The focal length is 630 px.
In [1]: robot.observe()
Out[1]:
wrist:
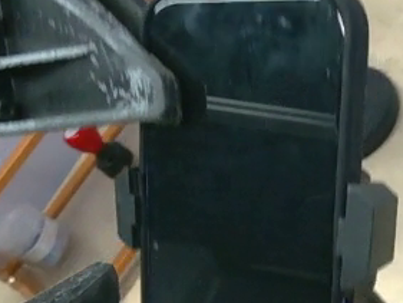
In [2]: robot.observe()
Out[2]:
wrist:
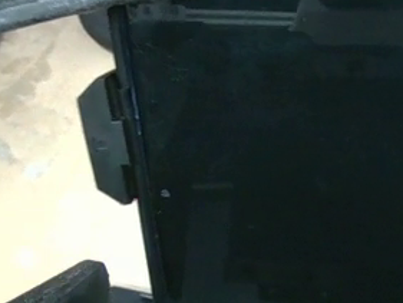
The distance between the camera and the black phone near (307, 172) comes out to 13.3cm.
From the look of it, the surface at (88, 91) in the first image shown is 21.1cm from the camera.
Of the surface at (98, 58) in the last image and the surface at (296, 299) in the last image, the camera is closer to the surface at (296, 299) in the last image.
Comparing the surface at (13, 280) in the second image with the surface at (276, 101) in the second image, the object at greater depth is the surface at (13, 280) in the second image.
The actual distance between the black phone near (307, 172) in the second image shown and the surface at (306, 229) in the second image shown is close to 1.3cm.
